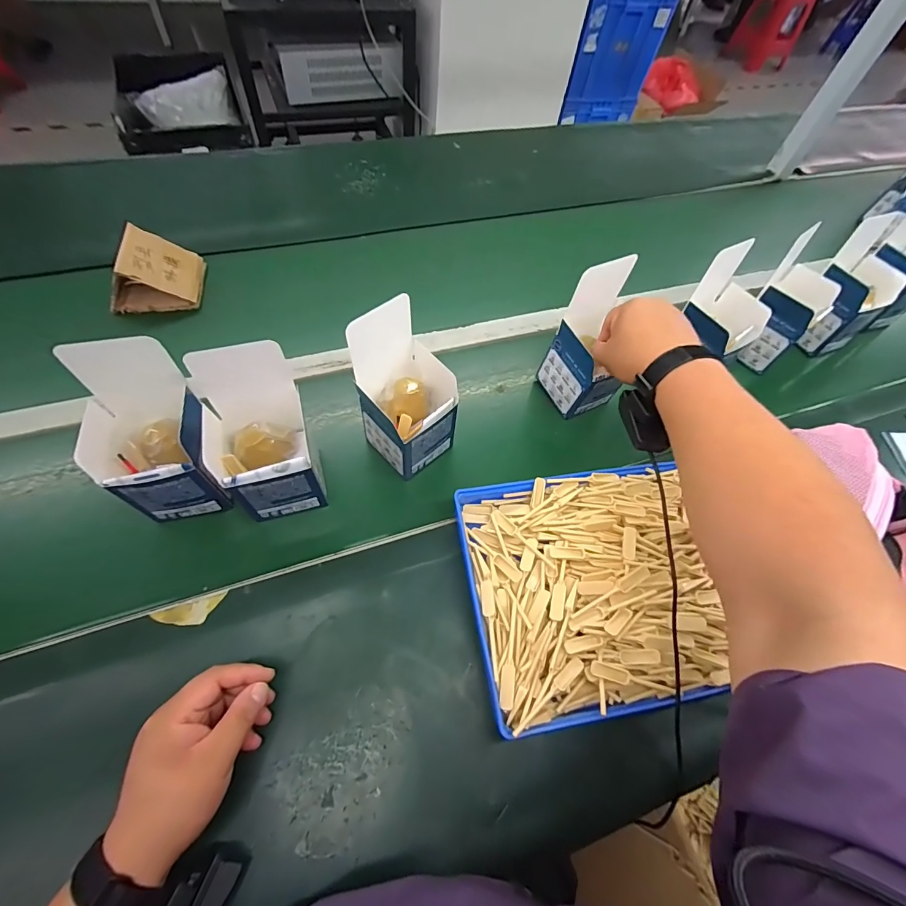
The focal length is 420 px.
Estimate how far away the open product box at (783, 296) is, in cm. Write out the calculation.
Edge pixels: (819, 222), (754, 372)
Real size ~ 24.2 cm
Apparent size = sqrt((819 - 754)**2 + (372 - 222)**2) = 163 px
Depth = focal length * real size / apparent size = 420 * 24.2 / 163 = 62.4 cm
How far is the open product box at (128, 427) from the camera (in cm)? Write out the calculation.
Edge pixels: (125, 338), (160, 522)
Real size ~ 18.4 cm
Apparent size = sqrt((160 - 125)**2 + (522 - 338)**2) = 187 px
Depth = focal length * real size / apparent size = 420 * 18.4 / 187 = 41.3 cm
